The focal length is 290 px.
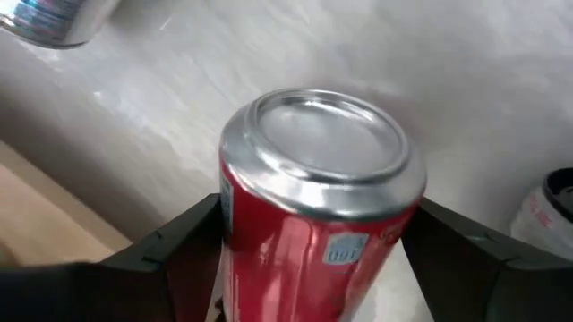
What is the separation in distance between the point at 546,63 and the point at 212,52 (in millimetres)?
142

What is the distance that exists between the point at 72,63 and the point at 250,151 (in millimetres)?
180

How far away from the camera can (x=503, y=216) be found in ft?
0.420

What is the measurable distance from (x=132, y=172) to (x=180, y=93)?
84 millimetres

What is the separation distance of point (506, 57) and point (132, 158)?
21.9cm

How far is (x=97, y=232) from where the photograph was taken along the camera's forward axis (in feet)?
0.596

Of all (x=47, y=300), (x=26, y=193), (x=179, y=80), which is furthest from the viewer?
(x=26, y=193)

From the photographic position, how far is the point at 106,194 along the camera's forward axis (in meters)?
0.236

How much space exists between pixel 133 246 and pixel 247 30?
0.367ft

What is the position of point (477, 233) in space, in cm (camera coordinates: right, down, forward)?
(5.2, 1.9, 7.7)

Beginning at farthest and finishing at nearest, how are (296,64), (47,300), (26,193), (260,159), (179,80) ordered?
(26,193), (179,80), (296,64), (260,159), (47,300)

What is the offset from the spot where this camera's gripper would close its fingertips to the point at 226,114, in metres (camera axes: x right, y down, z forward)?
(-0.043, -0.044, 0.051)

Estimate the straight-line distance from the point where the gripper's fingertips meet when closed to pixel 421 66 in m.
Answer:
0.074

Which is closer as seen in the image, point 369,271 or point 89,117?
point 369,271

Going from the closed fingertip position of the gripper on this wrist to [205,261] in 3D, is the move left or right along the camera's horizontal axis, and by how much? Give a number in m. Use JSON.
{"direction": "left", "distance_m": 0.032}

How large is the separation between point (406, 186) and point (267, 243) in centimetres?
4.1

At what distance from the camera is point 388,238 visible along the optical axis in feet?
0.266

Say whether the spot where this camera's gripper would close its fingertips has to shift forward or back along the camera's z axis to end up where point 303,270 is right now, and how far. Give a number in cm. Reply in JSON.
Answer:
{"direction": "back", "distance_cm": 3.1}

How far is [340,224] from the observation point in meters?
0.071

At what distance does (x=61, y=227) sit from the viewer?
0.627 feet

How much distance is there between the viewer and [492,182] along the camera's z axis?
12.6 cm

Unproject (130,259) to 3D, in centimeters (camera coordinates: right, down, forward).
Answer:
(-3.2, 2.0, 5.9)

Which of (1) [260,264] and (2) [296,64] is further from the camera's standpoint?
(2) [296,64]

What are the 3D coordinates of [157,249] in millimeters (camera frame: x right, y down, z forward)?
(-28, 20, 64)

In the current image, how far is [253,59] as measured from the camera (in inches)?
5.62

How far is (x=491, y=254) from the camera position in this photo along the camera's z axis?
0.218ft

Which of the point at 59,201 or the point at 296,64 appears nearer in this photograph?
the point at 296,64
